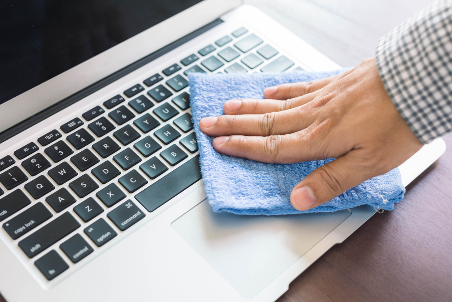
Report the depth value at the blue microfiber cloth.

15.1 in.

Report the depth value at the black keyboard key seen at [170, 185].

15.2 in.

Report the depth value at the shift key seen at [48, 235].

14.1 in.

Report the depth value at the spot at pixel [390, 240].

15.0 in.

